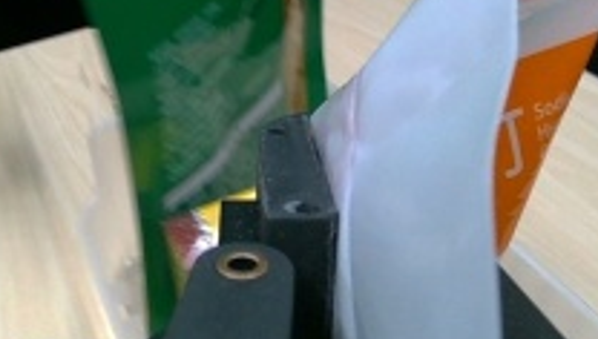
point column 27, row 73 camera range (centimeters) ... 53
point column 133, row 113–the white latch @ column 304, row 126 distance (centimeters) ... Not in view.
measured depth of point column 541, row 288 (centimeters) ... 35
